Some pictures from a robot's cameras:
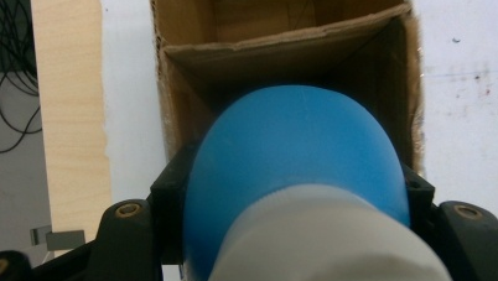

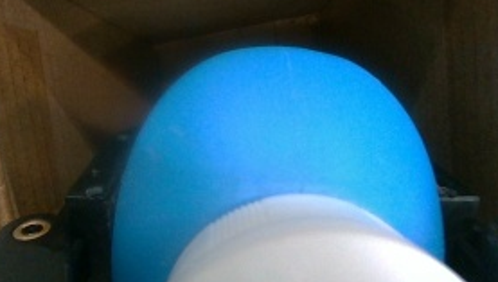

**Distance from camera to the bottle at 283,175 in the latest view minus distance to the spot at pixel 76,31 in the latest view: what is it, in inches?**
Approx. -0.9in.

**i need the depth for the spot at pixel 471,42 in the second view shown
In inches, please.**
Approx. 3.3in.

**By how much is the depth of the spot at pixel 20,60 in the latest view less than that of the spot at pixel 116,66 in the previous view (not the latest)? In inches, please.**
8.1in.

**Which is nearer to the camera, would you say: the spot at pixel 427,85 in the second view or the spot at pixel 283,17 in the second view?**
The spot at pixel 427,85 in the second view.

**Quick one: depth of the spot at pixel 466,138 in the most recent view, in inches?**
Approx. 3.4in.

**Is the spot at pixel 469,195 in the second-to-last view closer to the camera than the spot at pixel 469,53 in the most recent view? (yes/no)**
No.

